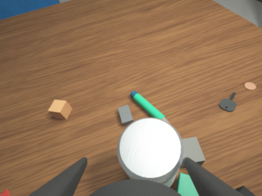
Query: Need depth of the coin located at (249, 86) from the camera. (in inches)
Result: 12.9 inches
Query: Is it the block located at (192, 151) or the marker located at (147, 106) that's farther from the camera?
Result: the marker
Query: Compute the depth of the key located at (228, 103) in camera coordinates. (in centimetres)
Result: 30.7 centimetres
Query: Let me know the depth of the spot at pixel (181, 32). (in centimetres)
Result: 47.9 centimetres
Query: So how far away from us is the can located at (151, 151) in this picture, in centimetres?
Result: 16.7 centimetres
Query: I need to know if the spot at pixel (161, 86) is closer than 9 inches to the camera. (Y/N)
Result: N
